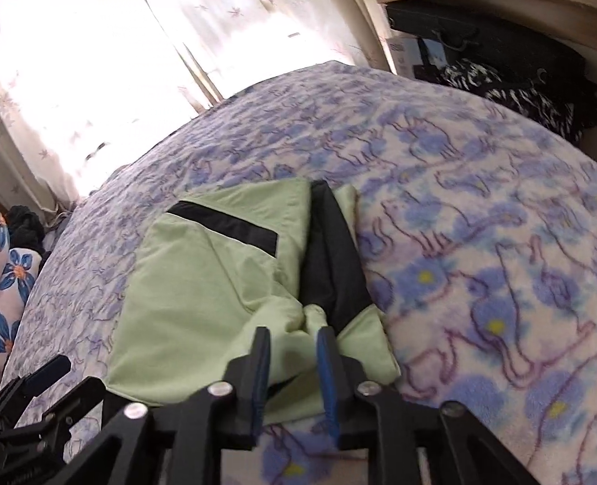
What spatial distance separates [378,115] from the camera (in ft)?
1.461

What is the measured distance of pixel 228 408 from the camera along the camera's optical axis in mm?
71

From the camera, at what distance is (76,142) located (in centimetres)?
108.5

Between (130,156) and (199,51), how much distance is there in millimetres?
663

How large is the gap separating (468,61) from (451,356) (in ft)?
3.151

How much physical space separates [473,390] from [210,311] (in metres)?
0.224

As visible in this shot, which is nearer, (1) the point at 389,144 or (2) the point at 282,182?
(2) the point at 282,182

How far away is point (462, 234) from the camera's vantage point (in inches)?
9.01

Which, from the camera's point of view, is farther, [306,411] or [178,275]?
[178,275]

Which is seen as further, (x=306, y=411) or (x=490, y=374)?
(x=306, y=411)

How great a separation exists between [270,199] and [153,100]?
1.213 metres

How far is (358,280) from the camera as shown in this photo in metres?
0.208

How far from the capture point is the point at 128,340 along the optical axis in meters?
0.229

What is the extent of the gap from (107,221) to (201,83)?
2.618ft

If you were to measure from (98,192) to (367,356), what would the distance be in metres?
1.405

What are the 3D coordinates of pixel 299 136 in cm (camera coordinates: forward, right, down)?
(52.7, 0.2, -20.9)

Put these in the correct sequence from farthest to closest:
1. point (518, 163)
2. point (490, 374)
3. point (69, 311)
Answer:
point (69, 311) > point (518, 163) > point (490, 374)

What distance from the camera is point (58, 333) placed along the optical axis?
1.433 feet

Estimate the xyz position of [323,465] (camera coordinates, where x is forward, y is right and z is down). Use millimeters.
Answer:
(142, 18, 147)

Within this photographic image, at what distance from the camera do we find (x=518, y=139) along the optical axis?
281 millimetres

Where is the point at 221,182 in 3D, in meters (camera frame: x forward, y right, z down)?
(0.524, -0.149, -0.118)

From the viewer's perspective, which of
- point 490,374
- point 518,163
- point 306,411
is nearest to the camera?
point 490,374

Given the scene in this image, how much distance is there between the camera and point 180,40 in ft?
3.037
